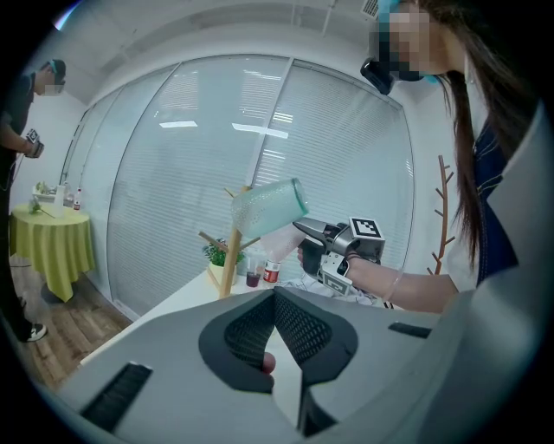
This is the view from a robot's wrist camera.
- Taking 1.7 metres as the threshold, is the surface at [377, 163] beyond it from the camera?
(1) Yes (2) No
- 2
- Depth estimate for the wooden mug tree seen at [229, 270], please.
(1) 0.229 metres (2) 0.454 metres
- 1
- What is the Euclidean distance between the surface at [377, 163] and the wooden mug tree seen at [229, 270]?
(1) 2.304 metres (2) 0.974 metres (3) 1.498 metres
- 2
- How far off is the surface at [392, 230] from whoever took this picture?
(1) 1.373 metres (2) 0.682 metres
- 2
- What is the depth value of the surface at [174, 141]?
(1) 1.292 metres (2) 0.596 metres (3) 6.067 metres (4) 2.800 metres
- 2
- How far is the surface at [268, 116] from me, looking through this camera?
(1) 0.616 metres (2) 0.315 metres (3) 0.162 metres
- 1
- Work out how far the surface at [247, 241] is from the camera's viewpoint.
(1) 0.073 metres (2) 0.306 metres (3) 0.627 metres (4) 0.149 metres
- 3
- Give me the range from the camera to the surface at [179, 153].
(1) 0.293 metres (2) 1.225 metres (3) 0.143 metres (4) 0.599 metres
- 4
